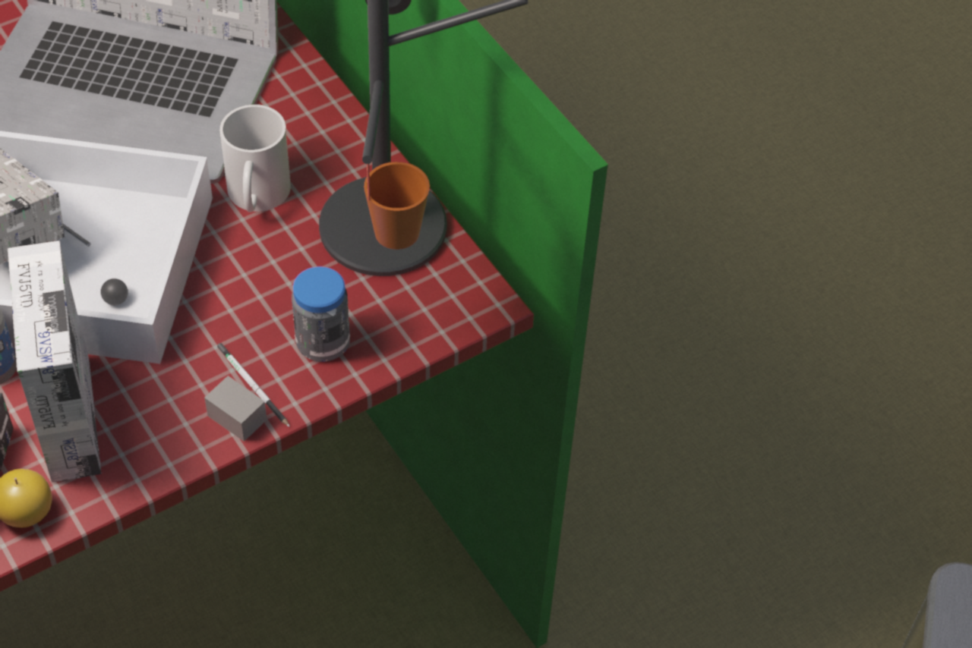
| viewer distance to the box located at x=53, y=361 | 1.8 metres. |
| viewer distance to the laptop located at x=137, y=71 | 2.3 metres. |
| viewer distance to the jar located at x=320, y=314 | 2.0 metres. |
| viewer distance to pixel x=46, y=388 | 1.8 metres. |
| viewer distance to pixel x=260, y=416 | 2.0 metres. |
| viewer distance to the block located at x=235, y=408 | 2.0 metres. |
